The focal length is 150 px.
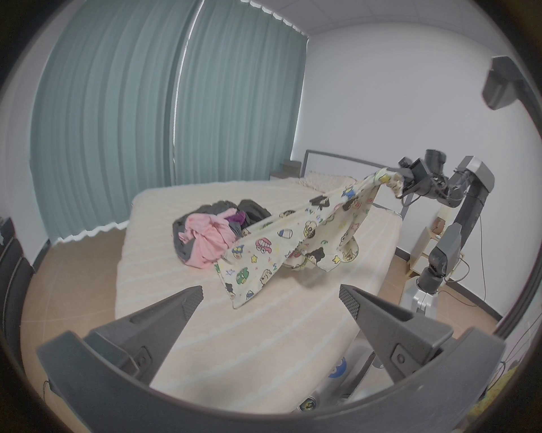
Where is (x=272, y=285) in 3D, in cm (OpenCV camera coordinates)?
(0.7, 19.6, 39.6)

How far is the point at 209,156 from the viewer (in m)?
1.462

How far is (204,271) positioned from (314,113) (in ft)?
7.388

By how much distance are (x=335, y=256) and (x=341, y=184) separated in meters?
1.378

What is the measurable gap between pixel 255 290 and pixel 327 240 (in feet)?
0.717

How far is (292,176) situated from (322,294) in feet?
6.595

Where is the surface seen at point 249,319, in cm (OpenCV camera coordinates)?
(-4.9, 23.9, 29.3)

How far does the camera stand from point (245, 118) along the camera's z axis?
1516 millimetres

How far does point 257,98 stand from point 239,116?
0.340 m

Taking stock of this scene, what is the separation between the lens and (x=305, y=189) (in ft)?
4.937

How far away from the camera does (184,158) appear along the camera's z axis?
50.91 inches

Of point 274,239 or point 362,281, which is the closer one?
point 274,239

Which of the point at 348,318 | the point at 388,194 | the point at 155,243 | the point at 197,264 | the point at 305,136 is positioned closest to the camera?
the point at 348,318

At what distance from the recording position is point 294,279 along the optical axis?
0.422 meters

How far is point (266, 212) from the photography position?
0.662m

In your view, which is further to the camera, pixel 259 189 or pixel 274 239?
pixel 259 189

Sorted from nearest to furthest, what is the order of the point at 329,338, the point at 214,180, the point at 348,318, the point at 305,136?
the point at 329,338 → the point at 348,318 → the point at 214,180 → the point at 305,136

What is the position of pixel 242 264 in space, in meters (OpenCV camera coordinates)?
(-0.079, 0.135, 0.401)

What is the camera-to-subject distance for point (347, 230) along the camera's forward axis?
0.321 meters

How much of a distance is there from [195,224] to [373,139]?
1.815 metres

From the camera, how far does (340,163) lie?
163.7 cm

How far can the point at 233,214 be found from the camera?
56.0cm

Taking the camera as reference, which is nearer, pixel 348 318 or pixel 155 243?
pixel 348 318
